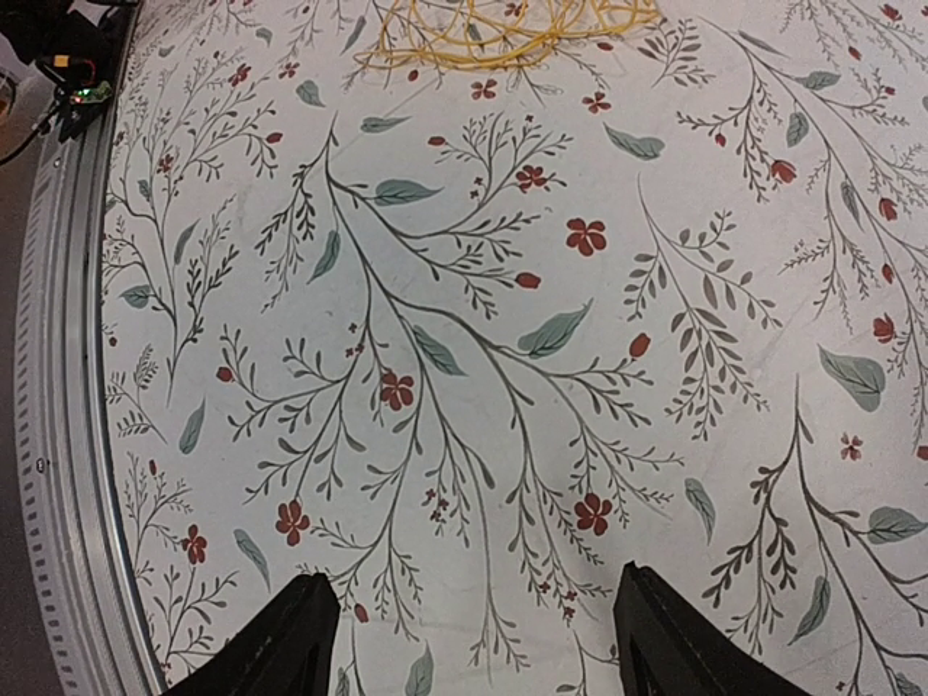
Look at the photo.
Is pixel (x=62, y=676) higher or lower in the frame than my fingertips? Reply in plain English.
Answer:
Pixel (x=62, y=676) is lower in the frame.
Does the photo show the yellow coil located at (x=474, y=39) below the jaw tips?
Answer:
No.
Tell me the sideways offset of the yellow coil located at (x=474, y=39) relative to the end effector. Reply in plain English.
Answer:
Should be 0.4 cm right.
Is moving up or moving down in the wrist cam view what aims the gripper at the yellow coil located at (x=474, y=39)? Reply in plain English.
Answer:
It has to go up to point at the yellow coil located at (x=474, y=39).
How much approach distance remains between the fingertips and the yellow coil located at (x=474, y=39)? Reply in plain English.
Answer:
It's 21.1 cm.
